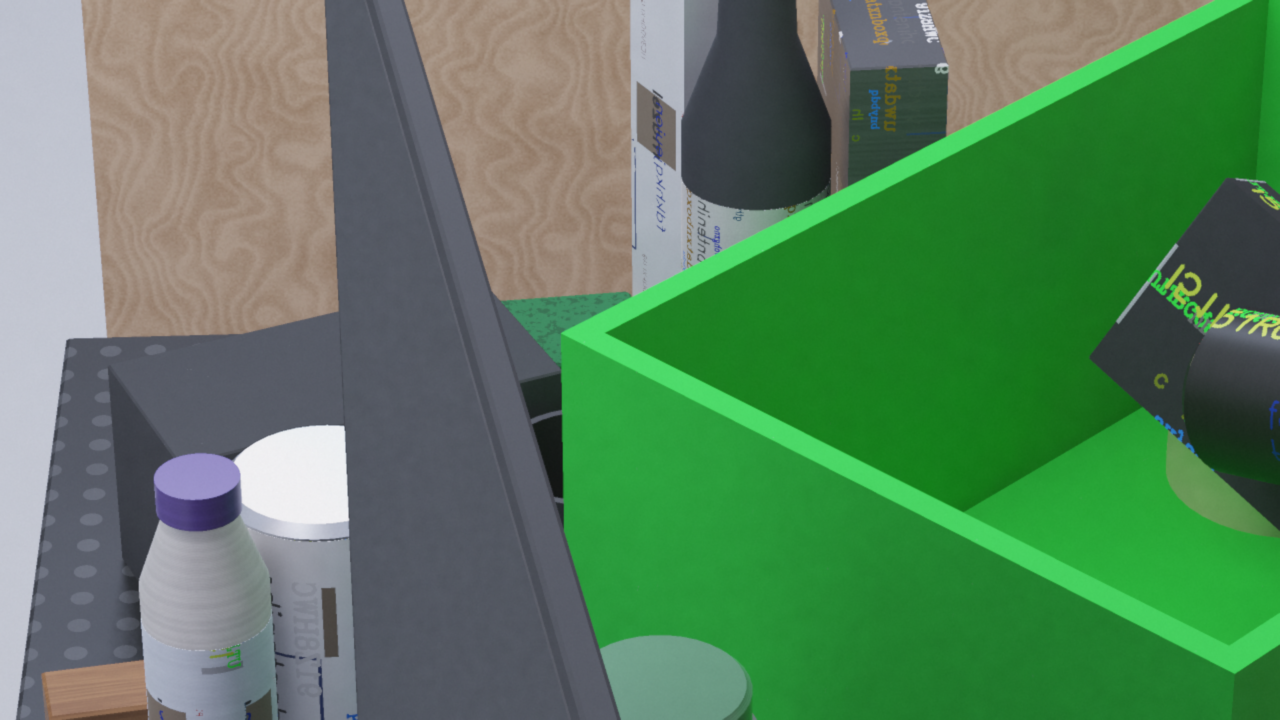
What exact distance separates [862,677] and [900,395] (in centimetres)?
21.8

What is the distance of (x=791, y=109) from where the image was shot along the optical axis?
176.3cm

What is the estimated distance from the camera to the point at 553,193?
221.3 centimetres

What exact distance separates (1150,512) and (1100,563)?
43 mm

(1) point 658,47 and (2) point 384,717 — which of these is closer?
(2) point 384,717

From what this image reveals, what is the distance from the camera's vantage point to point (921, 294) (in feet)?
5.63

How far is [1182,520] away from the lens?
1787mm

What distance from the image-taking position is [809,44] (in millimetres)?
2177

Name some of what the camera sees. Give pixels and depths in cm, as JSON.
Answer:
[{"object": "bottle", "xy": [205, 600], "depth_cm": 156.0}]

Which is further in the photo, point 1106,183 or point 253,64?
point 253,64

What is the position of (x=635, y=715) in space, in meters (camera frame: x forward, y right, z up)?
(1.455, -0.001, -0.115)

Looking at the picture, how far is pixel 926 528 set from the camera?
4.867 ft

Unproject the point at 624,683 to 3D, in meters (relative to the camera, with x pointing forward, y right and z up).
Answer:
(1.471, -0.005, -0.106)

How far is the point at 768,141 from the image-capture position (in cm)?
176.2

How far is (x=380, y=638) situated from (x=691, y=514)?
26.3cm

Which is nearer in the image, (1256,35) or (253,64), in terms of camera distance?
(1256,35)

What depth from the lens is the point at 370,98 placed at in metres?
1.20

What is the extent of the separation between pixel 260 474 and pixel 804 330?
21.1 centimetres
